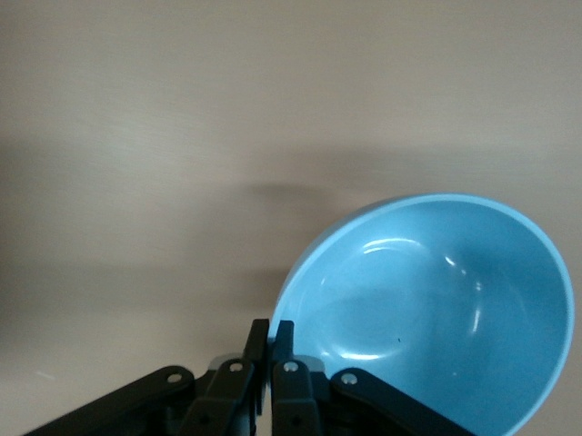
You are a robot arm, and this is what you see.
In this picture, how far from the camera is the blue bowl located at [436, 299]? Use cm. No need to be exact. ~18 centimetres.
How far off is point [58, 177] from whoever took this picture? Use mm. ~218 millimetres.
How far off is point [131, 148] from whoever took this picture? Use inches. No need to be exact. ~9 inches.
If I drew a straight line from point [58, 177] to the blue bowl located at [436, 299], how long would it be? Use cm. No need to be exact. ~23 centimetres.
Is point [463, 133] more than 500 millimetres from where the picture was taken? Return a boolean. False
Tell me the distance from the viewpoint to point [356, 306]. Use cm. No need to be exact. ~19 centimetres.
